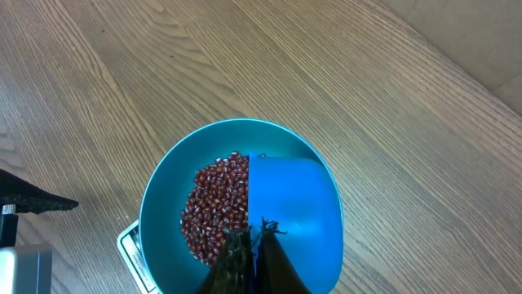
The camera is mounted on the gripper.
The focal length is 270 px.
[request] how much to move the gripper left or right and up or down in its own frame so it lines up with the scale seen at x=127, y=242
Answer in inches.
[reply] Move 5.9 inches left and 6.0 inches down.
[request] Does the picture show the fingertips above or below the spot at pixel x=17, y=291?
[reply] The fingertips appear above the spot at pixel x=17, y=291 in the picture.
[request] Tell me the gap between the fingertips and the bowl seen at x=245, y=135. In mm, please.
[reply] Approximately 167 millimeters.
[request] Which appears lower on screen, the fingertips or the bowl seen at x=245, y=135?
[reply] In the camera image, the fingertips appear lower than the bowl seen at x=245, y=135.
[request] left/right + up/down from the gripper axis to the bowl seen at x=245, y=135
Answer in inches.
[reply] Go 0.5 inches left and 1.0 inches down.
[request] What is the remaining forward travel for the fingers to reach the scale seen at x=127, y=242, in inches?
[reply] About 6.0 inches along the axis.
